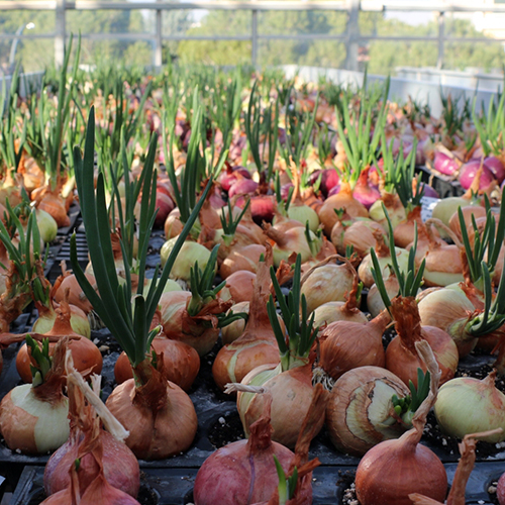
[request] How far does the onion located at (x=87, y=438) sit from the brown onion located at (x=364, y=409), in m? No need to be exact.
[reply] Somewhere around 0.25 m.
[request] Between the onion located at (x=87, y=438) and the brown onion located at (x=364, y=409), which is nearer the lens?
[reply] Should be the onion.
[request] distance from camera to pixel (x=215, y=403), in m? No need to be exact.
[reply] The depth is 0.88 m.
[request] Measured from the camera, is pixel (x=335, y=343) farther than pixel (x=92, y=206)? Return a boolean.
[reply] True
[request] Camera-to-sprouting onion located at (x=134, y=311) range, in m? No need to be exact.
[reply] About 0.73 m.
[request] Check whether the distance from the camera to pixel (x=138, y=425) is below 0.5 m. Return a boolean.
[reply] False
